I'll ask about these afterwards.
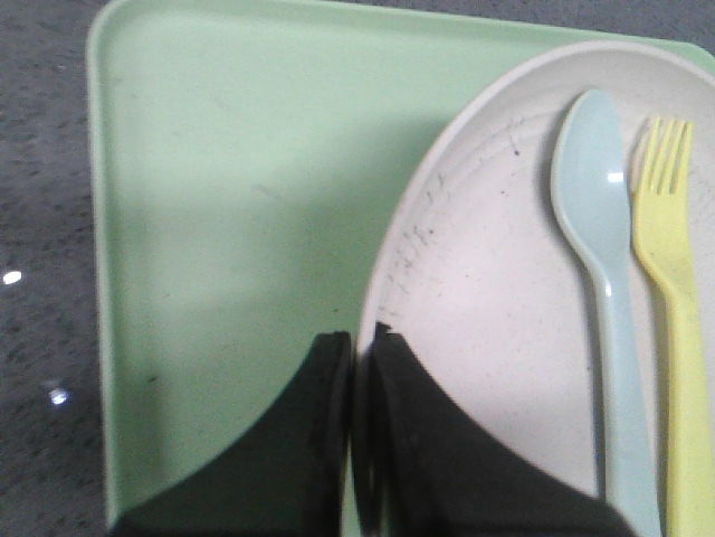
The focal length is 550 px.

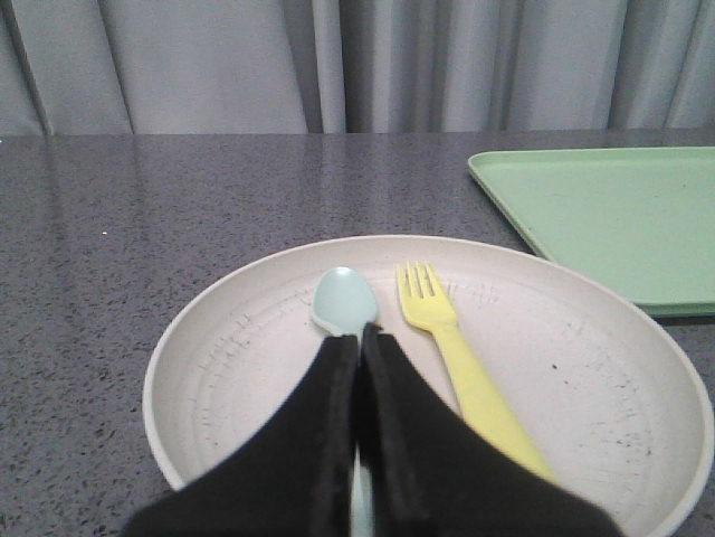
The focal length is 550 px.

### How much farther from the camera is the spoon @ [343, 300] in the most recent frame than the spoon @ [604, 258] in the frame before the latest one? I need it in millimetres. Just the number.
103

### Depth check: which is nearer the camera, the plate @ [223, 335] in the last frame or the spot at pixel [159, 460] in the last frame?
spot at pixel [159, 460] in the last frame

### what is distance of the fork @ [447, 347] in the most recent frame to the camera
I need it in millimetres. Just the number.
240

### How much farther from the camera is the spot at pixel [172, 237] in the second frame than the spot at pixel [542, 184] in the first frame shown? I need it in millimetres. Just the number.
200

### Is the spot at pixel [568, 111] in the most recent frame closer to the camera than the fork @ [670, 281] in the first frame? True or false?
false

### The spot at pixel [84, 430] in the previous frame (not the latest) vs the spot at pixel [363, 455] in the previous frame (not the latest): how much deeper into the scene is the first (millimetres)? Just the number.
65

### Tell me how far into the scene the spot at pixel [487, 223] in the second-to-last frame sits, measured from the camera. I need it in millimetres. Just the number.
157

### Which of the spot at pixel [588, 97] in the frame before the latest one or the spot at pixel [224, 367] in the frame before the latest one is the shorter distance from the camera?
spot at pixel [588, 97] in the frame before the latest one

